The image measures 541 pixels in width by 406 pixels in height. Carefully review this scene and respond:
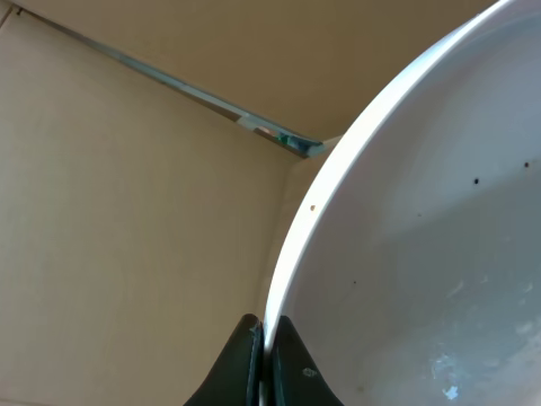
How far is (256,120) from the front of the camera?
2.845 feet

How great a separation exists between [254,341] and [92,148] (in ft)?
2.383

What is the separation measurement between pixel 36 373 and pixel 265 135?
2.213 feet

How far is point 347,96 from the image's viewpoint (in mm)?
662

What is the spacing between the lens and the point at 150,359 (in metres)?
0.693

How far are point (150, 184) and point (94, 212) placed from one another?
4.82 inches

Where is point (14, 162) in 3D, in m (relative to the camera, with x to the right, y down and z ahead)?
(-0.450, -0.070, 0.631)

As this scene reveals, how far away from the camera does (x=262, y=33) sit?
0.557m

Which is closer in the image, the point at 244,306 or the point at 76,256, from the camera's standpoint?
the point at 76,256

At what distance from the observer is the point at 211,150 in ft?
2.752

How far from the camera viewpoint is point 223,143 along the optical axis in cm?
86.1

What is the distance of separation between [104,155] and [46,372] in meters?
0.399

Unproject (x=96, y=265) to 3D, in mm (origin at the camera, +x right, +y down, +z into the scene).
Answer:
(-323, 116, 671)

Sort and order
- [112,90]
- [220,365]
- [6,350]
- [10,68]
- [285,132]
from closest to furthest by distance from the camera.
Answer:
[220,365] < [6,350] < [10,68] < [112,90] < [285,132]

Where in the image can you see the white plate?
(467, 214)

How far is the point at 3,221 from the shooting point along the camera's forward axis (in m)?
0.608

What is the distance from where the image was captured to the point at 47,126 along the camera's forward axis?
2.199 ft

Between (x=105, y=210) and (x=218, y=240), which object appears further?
(x=218, y=240)
